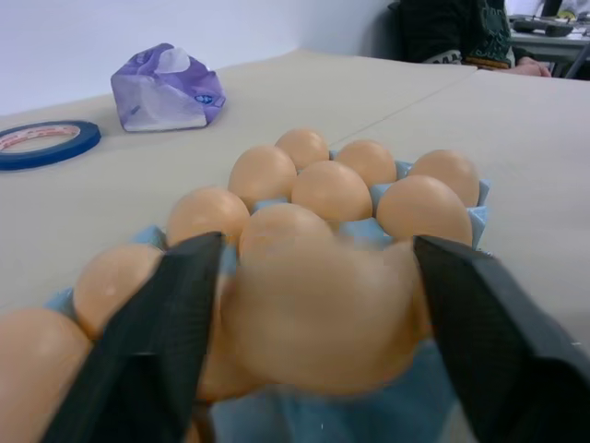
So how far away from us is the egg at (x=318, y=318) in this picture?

about 3.2 inches

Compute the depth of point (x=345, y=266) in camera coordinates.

about 3.4 inches

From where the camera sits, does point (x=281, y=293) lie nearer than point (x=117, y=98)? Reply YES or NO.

YES

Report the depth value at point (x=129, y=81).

about 16.0 inches

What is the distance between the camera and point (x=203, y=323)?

about 3.0 inches

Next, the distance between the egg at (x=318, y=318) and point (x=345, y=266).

about 0.5 inches

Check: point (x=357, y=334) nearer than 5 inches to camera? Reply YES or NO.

YES

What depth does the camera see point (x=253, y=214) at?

about 6.4 inches

